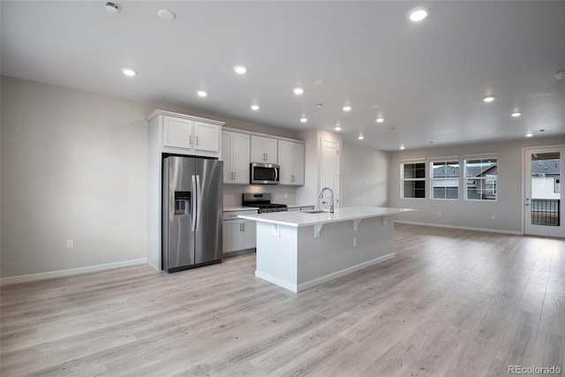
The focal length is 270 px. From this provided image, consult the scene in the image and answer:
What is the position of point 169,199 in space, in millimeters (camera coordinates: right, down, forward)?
(-1635, 154, 3918)

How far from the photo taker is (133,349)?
2057 millimetres

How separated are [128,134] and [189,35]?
94.2 inches

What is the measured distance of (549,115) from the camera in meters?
4.80

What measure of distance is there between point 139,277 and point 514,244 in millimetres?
7441

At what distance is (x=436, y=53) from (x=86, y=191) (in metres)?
4.67

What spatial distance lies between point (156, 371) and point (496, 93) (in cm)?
501

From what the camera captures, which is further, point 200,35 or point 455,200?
point 455,200

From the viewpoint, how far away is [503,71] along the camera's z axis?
309cm

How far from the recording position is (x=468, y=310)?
2.73 meters

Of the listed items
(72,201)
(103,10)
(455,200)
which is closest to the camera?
(103,10)

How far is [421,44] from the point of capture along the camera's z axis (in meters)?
2.52

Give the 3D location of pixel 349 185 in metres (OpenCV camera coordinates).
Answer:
(2.08, -0.08, 8.43)

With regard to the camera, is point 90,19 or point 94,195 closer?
point 90,19

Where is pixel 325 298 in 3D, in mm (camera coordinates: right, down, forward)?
(477, 1228, 3002)

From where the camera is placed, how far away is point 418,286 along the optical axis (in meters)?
3.38

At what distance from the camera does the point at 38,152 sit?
3.51 meters

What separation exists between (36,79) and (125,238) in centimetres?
239

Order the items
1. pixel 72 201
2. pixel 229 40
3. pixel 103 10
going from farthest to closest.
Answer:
pixel 72 201
pixel 229 40
pixel 103 10

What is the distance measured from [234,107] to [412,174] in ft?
24.4

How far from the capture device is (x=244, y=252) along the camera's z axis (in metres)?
5.07

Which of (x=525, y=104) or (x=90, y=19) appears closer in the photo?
(x=90, y=19)

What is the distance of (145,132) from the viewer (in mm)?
4332
